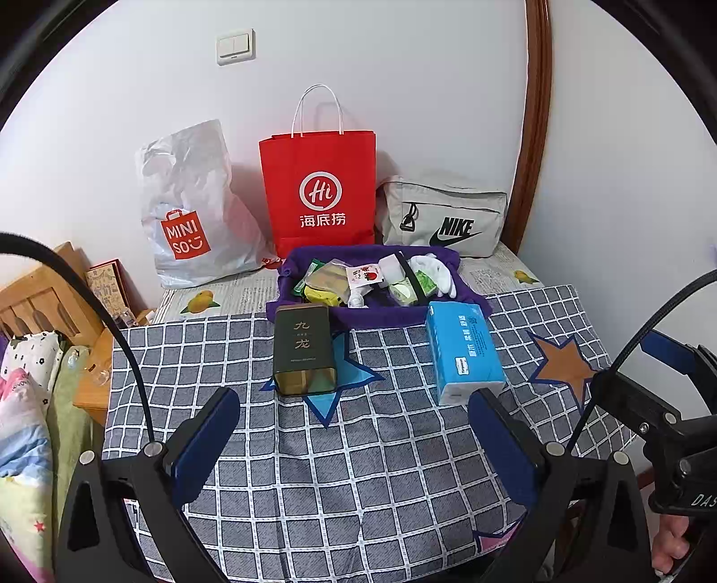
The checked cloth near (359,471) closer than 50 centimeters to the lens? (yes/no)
Yes.
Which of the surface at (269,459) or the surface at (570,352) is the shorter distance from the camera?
The surface at (269,459) is nearer the lens.
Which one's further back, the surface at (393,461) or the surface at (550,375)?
I think the surface at (550,375).
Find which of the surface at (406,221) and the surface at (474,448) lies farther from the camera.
the surface at (406,221)
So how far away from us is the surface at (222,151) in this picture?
I'd say 39.8 centimeters.
